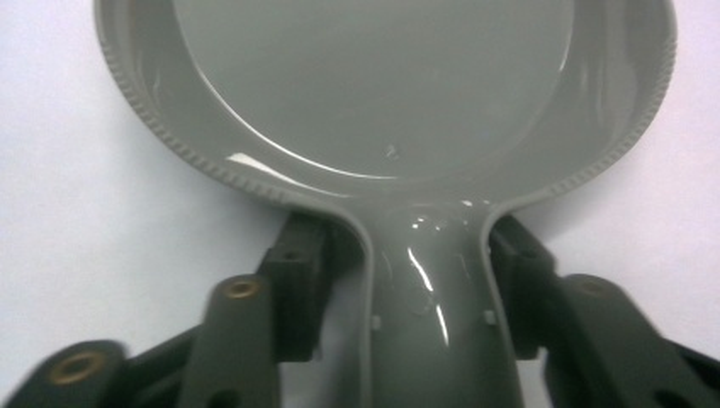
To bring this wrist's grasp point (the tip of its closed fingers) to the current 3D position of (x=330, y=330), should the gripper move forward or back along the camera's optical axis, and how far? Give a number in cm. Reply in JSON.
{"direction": "back", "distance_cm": 2.1}

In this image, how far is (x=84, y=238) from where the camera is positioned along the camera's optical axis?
0.391 ft

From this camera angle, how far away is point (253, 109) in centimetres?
11.5

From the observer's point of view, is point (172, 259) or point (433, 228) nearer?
point (433, 228)

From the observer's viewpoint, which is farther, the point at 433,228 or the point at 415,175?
the point at 415,175

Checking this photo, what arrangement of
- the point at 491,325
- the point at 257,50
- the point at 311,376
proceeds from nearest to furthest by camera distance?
the point at 491,325 < the point at 311,376 < the point at 257,50

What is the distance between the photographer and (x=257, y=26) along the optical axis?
129mm

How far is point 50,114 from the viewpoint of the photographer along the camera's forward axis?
0.134m

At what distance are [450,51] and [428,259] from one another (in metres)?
0.087

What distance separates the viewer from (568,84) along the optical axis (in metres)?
0.129

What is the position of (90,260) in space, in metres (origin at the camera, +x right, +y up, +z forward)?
(-0.086, -0.018, 0.117)

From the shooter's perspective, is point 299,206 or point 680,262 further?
point 680,262

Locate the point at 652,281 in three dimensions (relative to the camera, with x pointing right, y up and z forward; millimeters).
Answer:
(90, -24, 113)

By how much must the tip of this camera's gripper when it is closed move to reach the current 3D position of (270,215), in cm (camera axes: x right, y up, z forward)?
(-3.7, 0.4, -0.2)

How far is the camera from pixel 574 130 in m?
0.113

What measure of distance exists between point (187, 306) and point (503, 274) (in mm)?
90

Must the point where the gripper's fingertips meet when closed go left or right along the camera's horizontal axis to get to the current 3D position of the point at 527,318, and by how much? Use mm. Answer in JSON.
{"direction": "right", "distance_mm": 22}

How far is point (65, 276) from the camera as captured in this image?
11.5 centimetres

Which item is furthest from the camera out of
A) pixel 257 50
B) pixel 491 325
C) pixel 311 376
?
pixel 257 50

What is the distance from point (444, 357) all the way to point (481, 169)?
58mm

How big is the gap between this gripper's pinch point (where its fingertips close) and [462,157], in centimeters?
3.1

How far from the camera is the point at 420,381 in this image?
7.0cm

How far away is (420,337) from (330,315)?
25 mm

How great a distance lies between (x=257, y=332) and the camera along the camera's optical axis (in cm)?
5.9

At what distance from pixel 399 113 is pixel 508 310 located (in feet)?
0.237

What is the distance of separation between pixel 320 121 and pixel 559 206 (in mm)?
80

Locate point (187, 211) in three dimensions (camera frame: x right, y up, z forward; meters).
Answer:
(-0.057, -0.002, 0.120)
